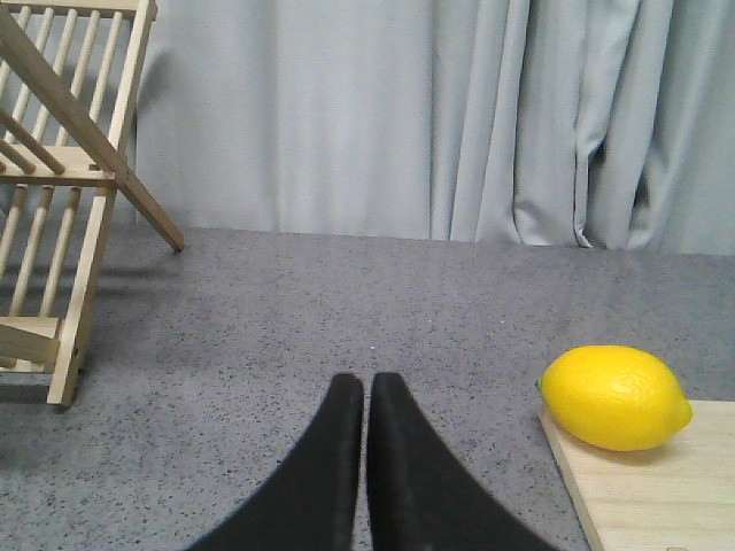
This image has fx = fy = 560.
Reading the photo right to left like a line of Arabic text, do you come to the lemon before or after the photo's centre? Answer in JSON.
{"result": "before"}

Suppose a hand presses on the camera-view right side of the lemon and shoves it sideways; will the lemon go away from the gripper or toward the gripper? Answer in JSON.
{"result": "toward the gripper"}

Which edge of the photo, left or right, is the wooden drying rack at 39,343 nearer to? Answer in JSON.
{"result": "left"}

